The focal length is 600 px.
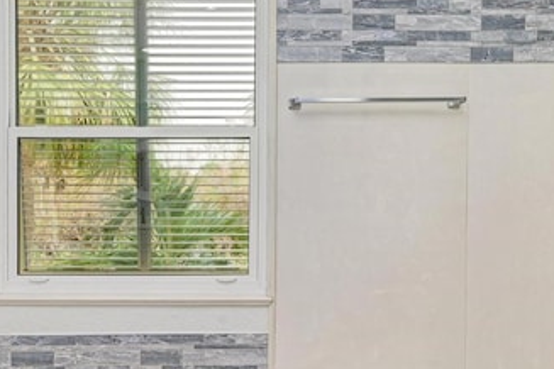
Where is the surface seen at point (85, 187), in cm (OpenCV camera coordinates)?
(-70, 1, 215)

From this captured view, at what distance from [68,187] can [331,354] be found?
1.12 m

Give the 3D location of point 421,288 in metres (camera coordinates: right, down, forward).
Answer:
(0.51, 0.37, 2.19)

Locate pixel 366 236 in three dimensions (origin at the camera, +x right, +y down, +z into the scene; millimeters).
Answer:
(315, 185, 2170)

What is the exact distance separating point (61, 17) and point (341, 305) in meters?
1.46

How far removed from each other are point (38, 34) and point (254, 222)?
106cm

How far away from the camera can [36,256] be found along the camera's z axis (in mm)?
2151

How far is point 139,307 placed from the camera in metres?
2.09

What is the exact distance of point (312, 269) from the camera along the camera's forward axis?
7.06 ft

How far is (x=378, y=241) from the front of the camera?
217 centimetres

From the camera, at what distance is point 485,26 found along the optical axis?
2.22 metres

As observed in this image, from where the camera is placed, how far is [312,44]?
2.16 metres

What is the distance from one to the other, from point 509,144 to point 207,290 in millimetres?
1198

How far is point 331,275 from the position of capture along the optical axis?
2.15 metres

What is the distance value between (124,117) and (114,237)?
0.44 meters

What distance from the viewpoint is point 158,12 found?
86.8 inches

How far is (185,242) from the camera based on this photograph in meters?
2.21

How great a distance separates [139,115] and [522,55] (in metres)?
1.39
